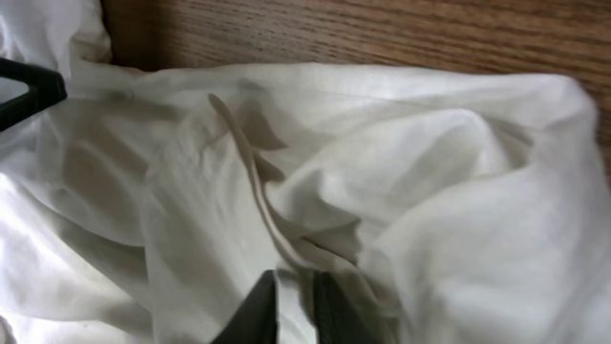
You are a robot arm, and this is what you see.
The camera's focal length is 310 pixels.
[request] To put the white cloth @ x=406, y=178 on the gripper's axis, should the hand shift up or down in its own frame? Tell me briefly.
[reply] Move the gripper up.
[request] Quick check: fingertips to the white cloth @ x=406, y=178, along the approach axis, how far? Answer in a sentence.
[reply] The white cloth lies ahead of the gripper tips, along the gripper axis, by 0.011 m.
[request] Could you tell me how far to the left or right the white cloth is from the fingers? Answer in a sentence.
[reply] The horizontal offset in the image from the tool tip to the white cloth is 0.031 m right.
